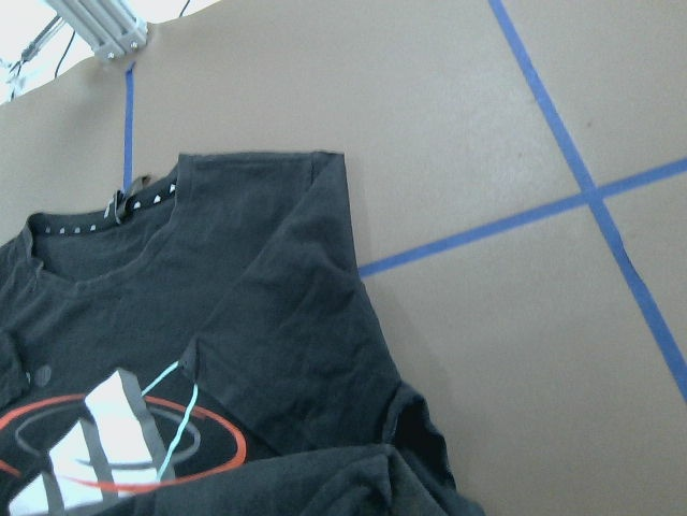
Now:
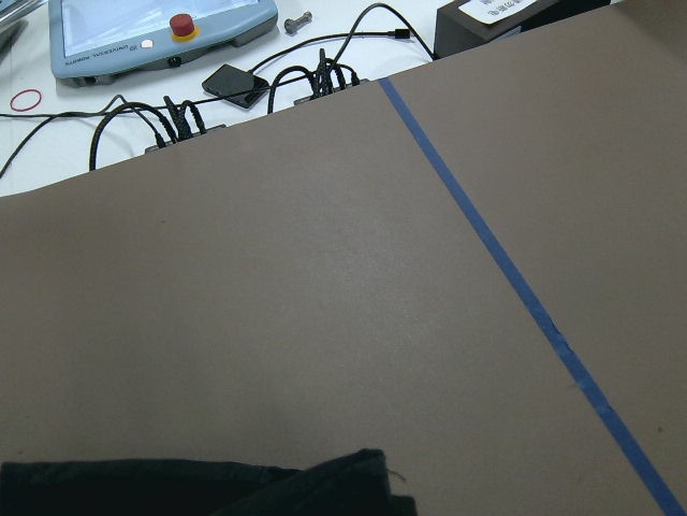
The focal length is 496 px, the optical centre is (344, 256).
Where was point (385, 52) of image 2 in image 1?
out of view
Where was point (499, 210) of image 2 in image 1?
out of view
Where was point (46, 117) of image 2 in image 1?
out of view
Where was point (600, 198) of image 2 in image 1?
out of view
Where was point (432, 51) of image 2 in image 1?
out of view
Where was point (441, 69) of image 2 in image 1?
out of view
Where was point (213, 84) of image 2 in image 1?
out of view
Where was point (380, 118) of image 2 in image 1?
out of view
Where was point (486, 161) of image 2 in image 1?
out of view
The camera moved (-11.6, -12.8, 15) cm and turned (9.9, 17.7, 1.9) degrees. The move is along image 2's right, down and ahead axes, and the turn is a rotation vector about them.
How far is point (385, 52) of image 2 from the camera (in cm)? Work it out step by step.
In image 1: out of view, so can't triangulate
Depth ~ 64.1 cm
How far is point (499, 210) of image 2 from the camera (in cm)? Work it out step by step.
In image 1: out of view, so can't triangulate
Depth ~ 36.5 cm
